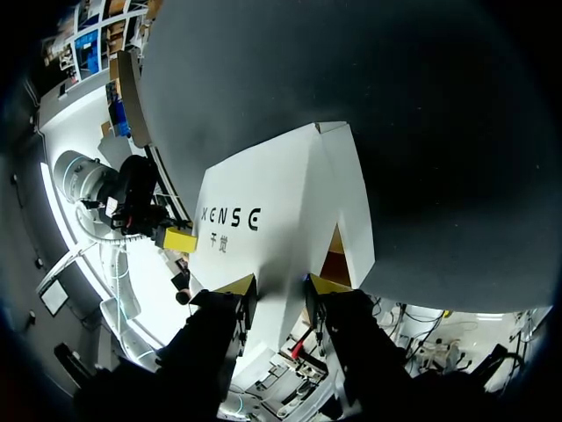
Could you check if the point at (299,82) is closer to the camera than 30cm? Yep
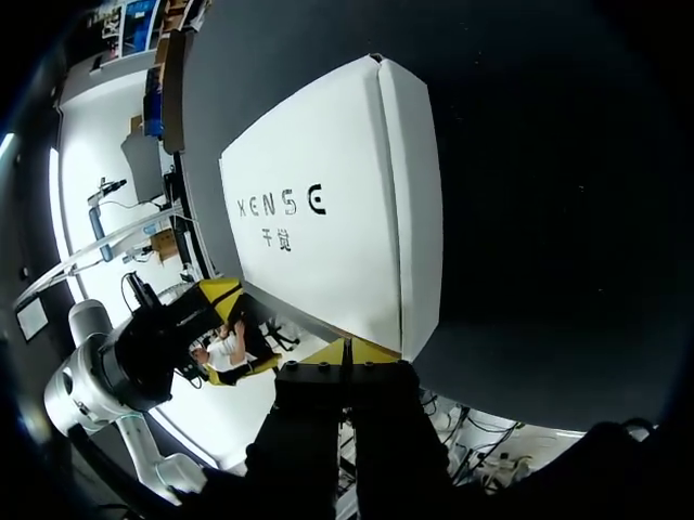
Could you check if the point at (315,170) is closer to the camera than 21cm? Yep
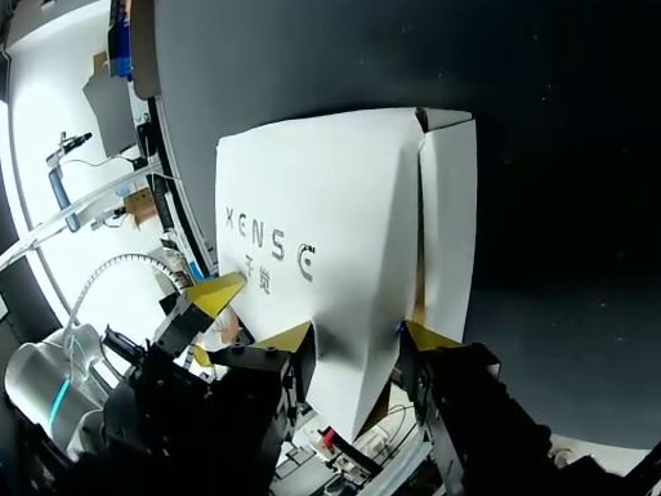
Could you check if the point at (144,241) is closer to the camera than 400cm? Yep
